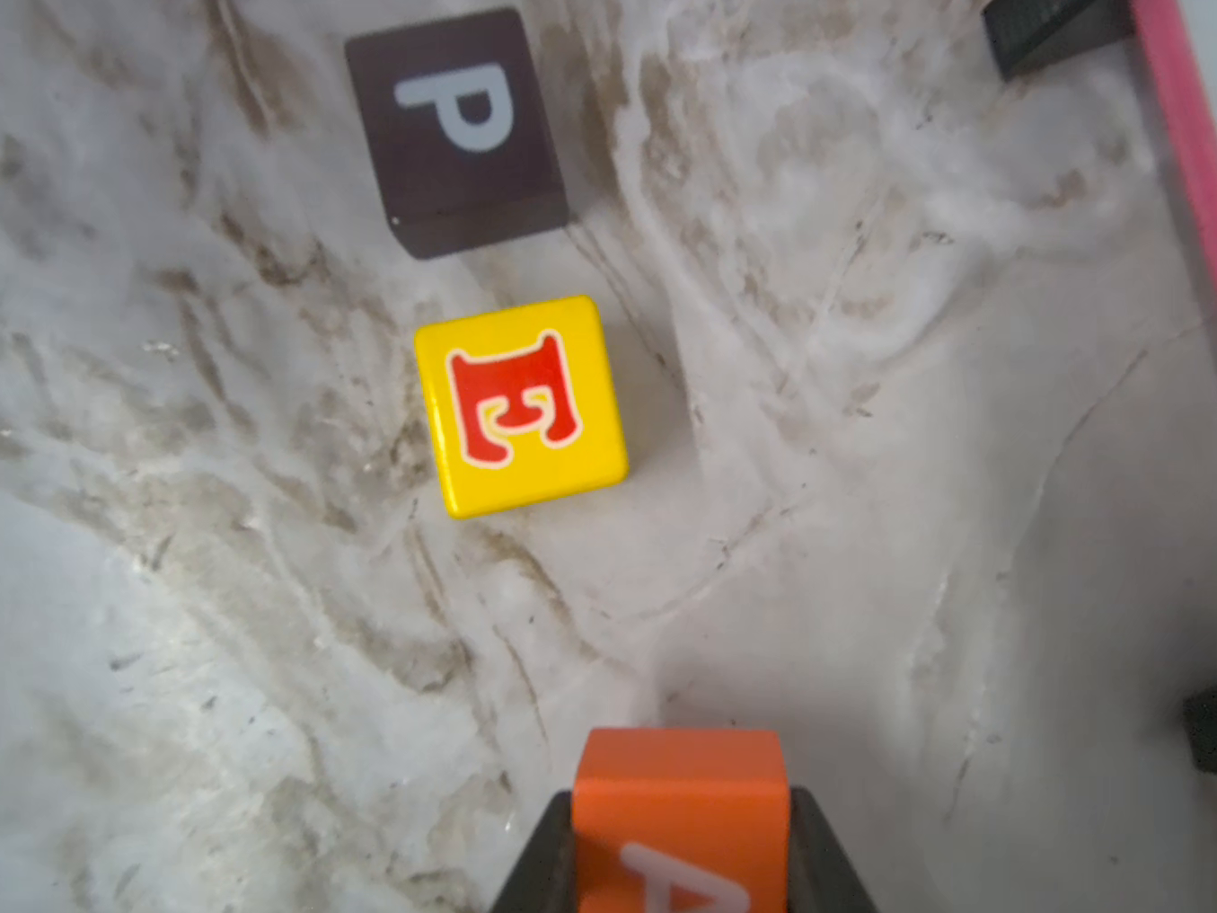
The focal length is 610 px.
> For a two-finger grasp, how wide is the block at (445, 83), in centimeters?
2.9 cm, roughly.
